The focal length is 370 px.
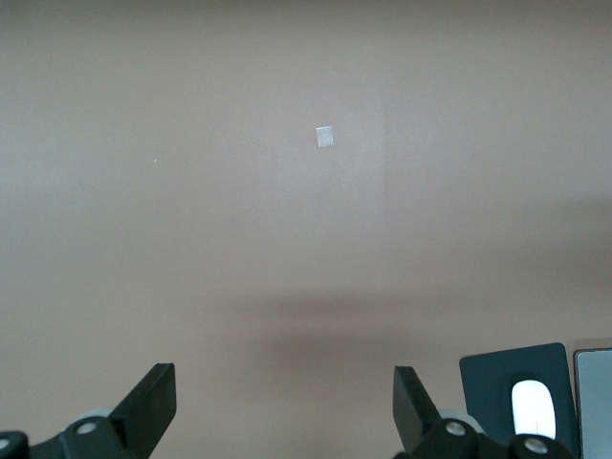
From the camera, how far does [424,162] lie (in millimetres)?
568

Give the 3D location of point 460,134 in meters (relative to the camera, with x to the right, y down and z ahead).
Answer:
(0.230, -0.151, 0.560)

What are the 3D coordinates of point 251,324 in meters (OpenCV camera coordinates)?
(-0.095, 0.149, 0.607)

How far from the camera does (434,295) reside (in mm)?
580

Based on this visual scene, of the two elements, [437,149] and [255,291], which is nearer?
[437,149]

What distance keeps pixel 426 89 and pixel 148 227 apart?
19.38 inches

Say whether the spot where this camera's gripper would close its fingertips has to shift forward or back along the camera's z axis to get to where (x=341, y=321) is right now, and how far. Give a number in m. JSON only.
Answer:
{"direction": "forward", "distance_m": 0.430}

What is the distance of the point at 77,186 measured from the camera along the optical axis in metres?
0.617

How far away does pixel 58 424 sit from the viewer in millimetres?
647

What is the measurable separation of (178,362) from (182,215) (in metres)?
0.248

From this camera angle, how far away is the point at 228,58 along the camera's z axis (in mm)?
580

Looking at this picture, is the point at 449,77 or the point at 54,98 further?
the point at 54,98

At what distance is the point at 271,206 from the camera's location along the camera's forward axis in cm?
59.3

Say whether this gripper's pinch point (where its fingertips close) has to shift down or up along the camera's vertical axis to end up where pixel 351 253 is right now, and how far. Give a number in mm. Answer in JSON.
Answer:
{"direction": "up", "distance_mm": 30}

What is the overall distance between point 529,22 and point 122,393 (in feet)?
2.874

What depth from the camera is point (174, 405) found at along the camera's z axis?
0.497 ft

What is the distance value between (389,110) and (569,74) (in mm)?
265

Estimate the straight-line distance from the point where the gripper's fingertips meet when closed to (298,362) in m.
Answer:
0.465

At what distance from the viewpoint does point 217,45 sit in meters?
0.580

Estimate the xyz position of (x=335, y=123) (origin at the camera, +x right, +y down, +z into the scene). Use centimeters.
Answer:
(4.1, -17.1, 57.5)

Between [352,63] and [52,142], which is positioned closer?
[352,63]

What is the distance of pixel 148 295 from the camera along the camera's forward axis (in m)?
0.619

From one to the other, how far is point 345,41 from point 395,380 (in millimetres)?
546

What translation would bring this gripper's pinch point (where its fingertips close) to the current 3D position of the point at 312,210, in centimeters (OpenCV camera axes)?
(1.5, -9.8, 42.4)

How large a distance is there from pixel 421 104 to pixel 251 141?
267mm
